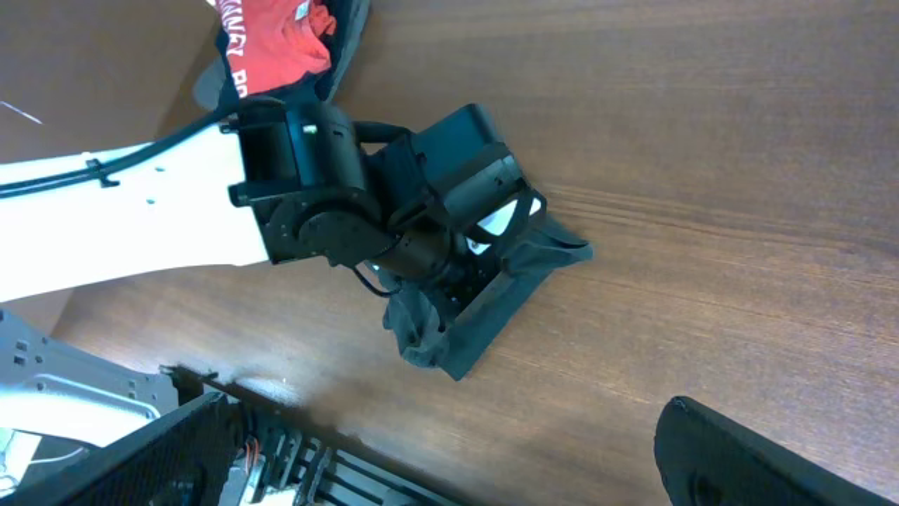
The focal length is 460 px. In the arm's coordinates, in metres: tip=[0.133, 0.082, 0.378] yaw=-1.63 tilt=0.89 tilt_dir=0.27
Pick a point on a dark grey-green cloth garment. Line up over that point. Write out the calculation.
Dark grey-green cloth garment: pixel (551, 248)
Spot straight below the gripper: (601, 439)
Offset right in the picture: about -0.027 m
Offset up in the picture: about 0.190 m
Picture right, in the arm's axes = (cos(yaw), sin(yaw)) = (cos(-1.63), sin(-1.63)) = (-0.059, -0.998)
Picture up, in the arm's axes = (-sin(yaw), cos(yaw)) = (0.998, -0.059)
Move = offset right * picture right + offset up * picture up = -0.027 * (-0.059, -0.998) + 0.190 * (0.998, -0.059) = (0.191, 0.016) m
Target = tip + move = (0.133, 0.082) + (0.191, 0.016) = (0.324, 0.098) m
Distance to move = sqrt(0.191^2 + 0.016^2) = 0.192 m
Lined up already (within 0.02 m)? 0.192 >= 0.02, so no
